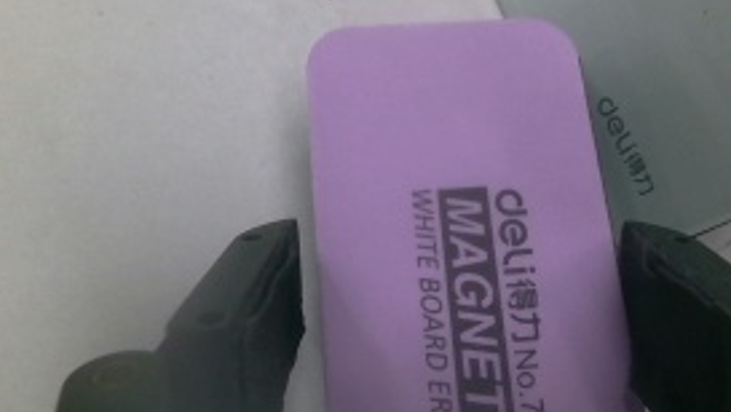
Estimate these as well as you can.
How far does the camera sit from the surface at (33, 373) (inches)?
It's 4.6 inches away.
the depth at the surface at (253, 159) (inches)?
5.0 inches.
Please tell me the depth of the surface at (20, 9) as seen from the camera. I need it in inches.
The camera is 5.5 inches from the surface at (20, 9).
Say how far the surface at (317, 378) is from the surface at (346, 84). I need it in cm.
Roughly 5.0 centimetres.
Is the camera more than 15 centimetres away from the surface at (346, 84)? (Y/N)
N
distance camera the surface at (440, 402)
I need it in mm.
Estimated at 77 millimetres.
